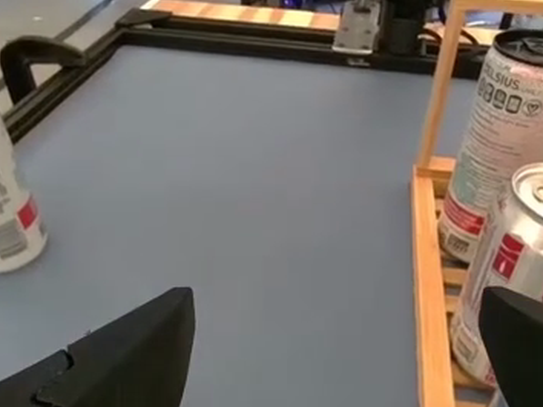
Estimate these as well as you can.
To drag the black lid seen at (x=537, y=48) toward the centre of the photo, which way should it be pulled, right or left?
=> left
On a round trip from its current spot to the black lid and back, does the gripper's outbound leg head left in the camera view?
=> no
